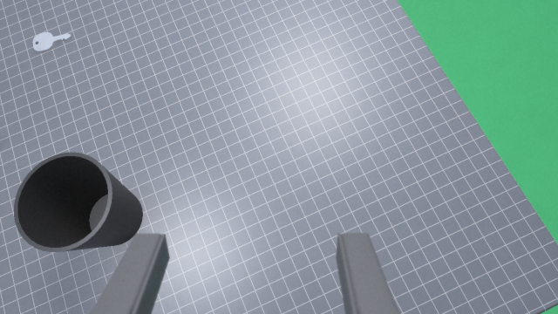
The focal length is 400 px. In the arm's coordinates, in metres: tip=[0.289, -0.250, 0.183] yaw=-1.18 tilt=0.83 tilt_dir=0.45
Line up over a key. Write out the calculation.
Key: at (47, 41)
Going straight down, the gripper lands at: (285, 266)
Gap right in the image ~ -0.255 m
Gap up in the image ~ 0.235 m
Image right, in the arm's axes = (cos(yaw), sin(yaw)) = (cos(-1.18), sin(-1.18)) = (0.381, -0.925)
Image up, in the arm's axes = (-sin(yaw), cos(yaw)) = (0.925, 0.381)
Move = gap right * image right + gap up * image up = -0.255 * (0.381, -0.925) + 0.235 * (0.925, 0.381) = (0.120, 0.325) m
New position = tip + move = (0.289, -0.250) + (0.120, 0.325) = (0.409, 0.075) m
Length of the move = sqrt(0.120**2 + 0.325**2) = 0.346 m
Already lined up (within 0.02 m)? 0.346 >= 0.02, so no
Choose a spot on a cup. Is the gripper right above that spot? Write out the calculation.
Cup: at (75, 206)
Going straight down, the gripper lands at: (285, 266)
Gap right in the image ~ -0.182 m
Gap up in the image ~ 0.051 m
Image right, in the arm's axes = (cos(yaw), sin(yaw)) = (cos(-1.18), sin(-1.18)) = (0.381, -0.925)
Image up, in the arm's axes = (-sin(yaw), cos(yaw)) = (0.925, 0.381)
Move = gap right * image right + gap up * image up = -0.182 * (0.381, -0.925) + 0.051 * (0.925, 0.381) = (-0.022, 0.188) m
New position = tip + move = (0.289, -0.250) + (-0.022, 0.188) = (0.267, -0.062) m
Length of the move = sqrt((-0.022)**2 + 0.188**2) = 0.189 m
Lined up (within 0.02 m)? 0.189 >= 0.02, so no
